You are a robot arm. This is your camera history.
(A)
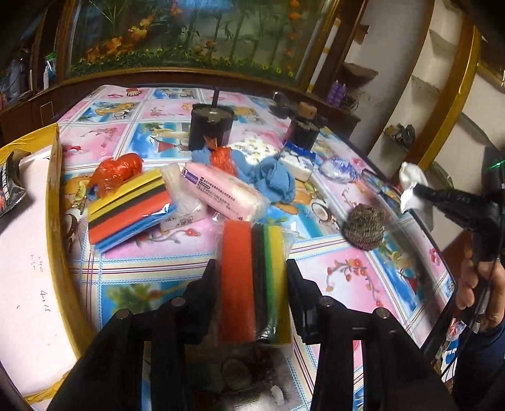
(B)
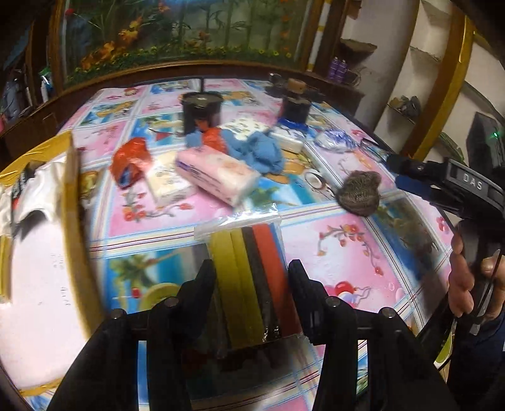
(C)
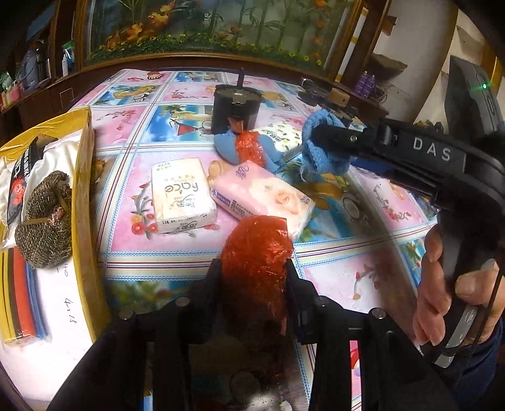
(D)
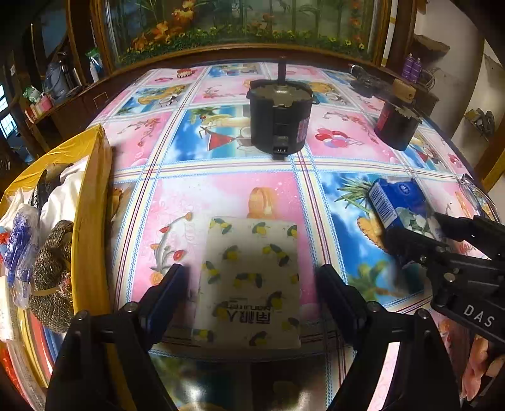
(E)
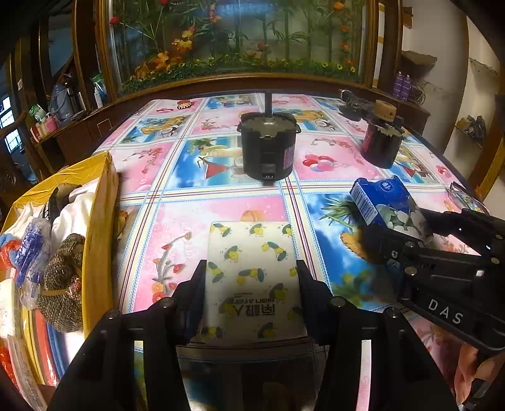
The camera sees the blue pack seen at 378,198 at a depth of 5.2 in.
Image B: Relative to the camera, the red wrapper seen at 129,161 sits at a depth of 6.9 in.
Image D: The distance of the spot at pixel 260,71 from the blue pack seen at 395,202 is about 16.4 in.
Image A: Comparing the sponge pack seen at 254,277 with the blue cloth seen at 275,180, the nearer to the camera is the sponge pack.
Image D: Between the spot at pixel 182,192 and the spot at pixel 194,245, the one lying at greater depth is the spot at pixel 182,192.
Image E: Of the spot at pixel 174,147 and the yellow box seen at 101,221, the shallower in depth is the yellow box seen at 101,221.
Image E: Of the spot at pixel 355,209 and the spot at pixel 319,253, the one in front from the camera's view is the spot at pixel 319,253.
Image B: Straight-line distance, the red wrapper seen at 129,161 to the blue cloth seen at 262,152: 5.8 in.
